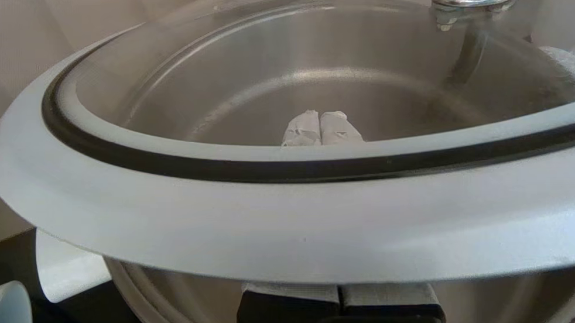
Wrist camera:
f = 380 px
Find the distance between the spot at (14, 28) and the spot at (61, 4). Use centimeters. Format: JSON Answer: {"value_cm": 4.5}
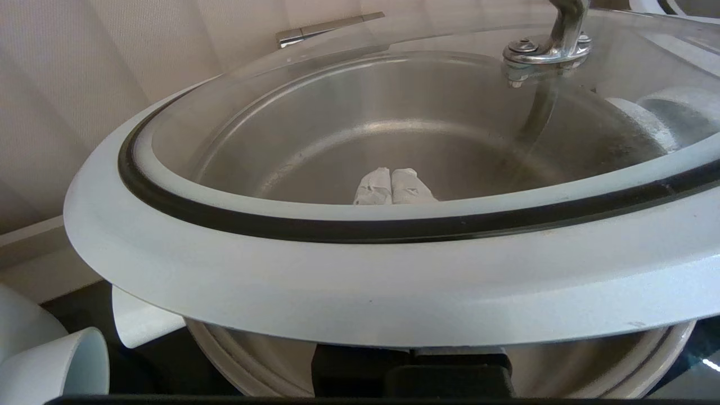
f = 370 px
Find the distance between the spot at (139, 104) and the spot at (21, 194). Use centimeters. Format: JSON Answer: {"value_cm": 15.0}
